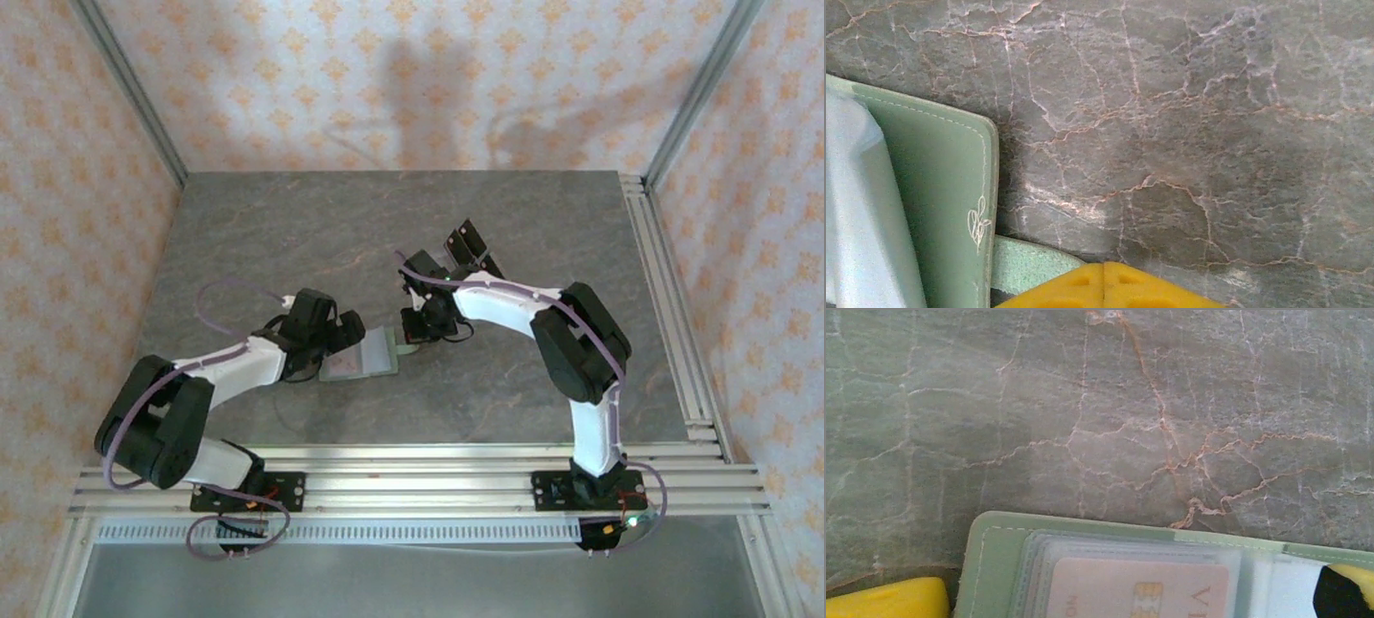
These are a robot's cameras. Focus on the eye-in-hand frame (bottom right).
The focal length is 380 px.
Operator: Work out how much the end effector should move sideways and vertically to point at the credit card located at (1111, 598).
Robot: 5 mm to the left; 8 mm down
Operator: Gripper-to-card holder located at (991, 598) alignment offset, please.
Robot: 37 mm to the left; 8 mm down
